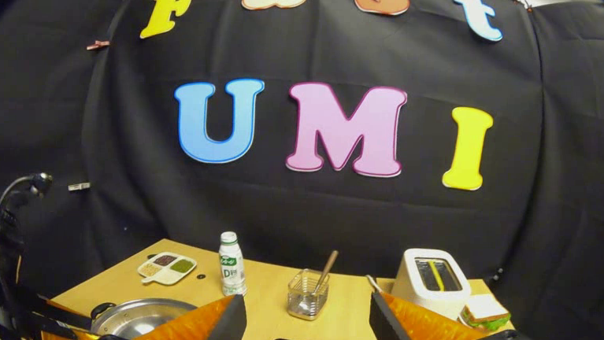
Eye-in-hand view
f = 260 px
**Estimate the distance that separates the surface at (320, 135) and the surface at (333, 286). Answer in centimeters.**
54.1 centimeters.

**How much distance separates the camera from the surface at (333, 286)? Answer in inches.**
26.1 inches.

